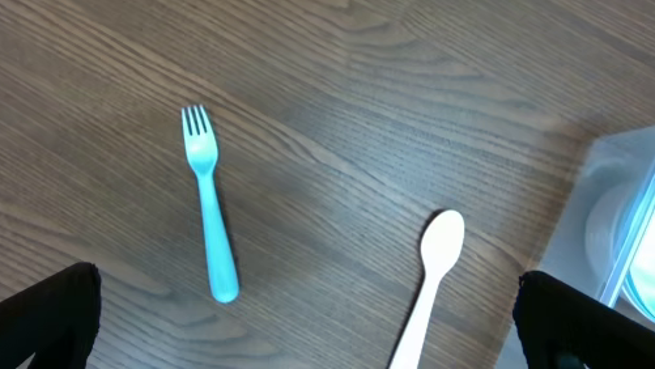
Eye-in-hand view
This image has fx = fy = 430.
Question: Looking down from my wrist, is the white spoon at pixel 442,240 off to my left?
Answer: no

Question: How far sideways must you move the gripper to be aligned with the blue fork at pixel 198,132? Use meters.
Answer: left 0.092

Question: Along the gripper's axis, how far is the white spoon at pixel 442,240 ahead of the jaws? Use meters. Just the number.
Answer: 0.203

